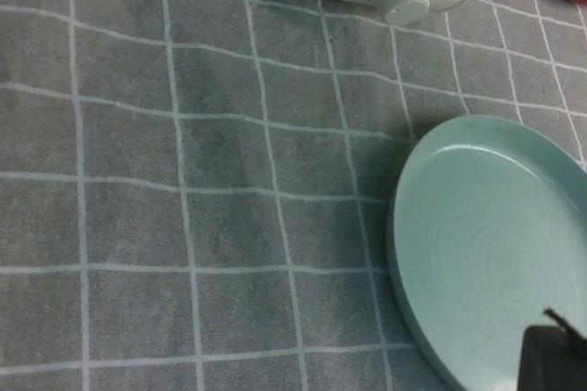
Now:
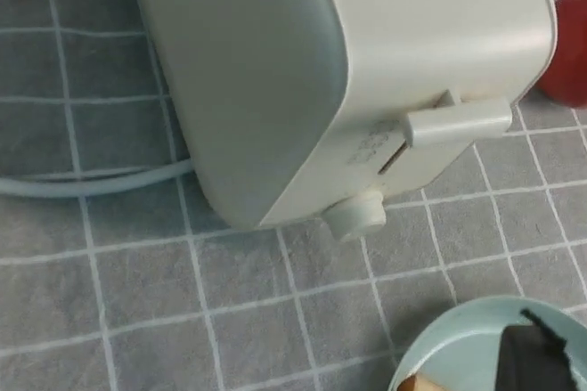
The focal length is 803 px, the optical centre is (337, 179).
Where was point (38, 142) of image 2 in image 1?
out of view
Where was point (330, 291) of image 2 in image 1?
[365, 76]
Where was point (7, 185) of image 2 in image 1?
out of view
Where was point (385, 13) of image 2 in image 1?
out of view
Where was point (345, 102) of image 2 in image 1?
out of view
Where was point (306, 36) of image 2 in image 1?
out of view
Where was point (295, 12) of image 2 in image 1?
out of view
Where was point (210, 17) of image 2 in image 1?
out of view
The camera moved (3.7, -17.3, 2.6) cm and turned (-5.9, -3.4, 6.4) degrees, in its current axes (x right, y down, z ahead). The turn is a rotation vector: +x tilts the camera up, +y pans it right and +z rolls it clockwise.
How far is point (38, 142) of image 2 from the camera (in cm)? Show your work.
In image 1: out of view, so can't triangulate
Depth ≈ 38.4 cm
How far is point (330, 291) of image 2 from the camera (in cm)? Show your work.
In image 1: (365, 76)
Lens distortion: small
With the camera's turn undone = (365, 76) rotated by (5.9, 3.4, -6.4) degrees = (397, -15)
Shift in y = -15 - 291 = -306 px
Pixels from centre = -15 - 179 = -194 px
Depth = (focal length × move down - pixels from centre × move ahead) / shift = (803 × (-17.3) - (-194) × 2.6) / (-306) = (-13891.9 - (-504.4)) / (-306) = -13387.5 / (-306) = 43.8 cm
